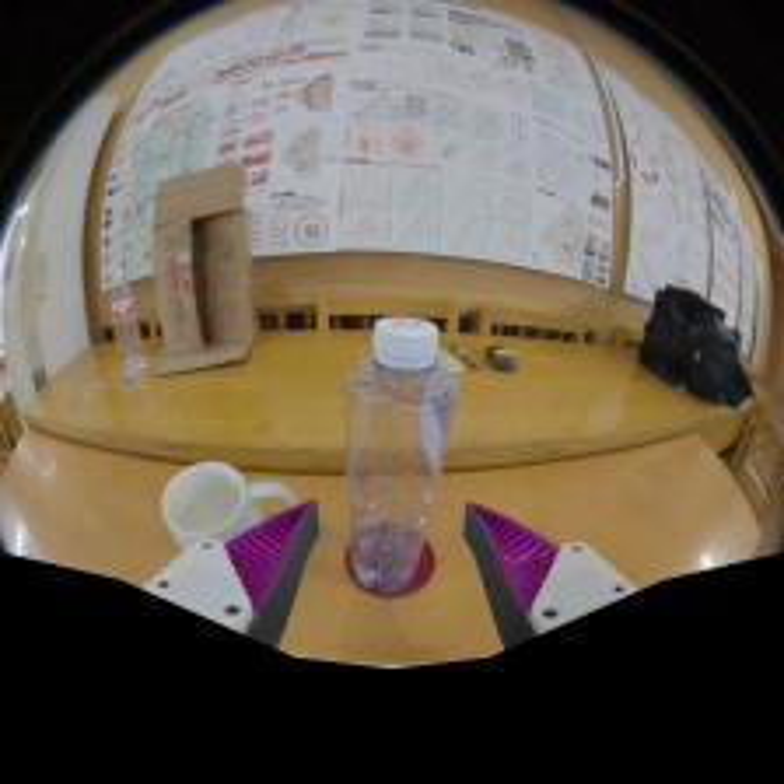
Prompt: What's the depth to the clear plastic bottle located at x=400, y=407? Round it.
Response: 14 cm

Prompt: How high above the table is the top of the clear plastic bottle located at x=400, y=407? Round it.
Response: 24 cm

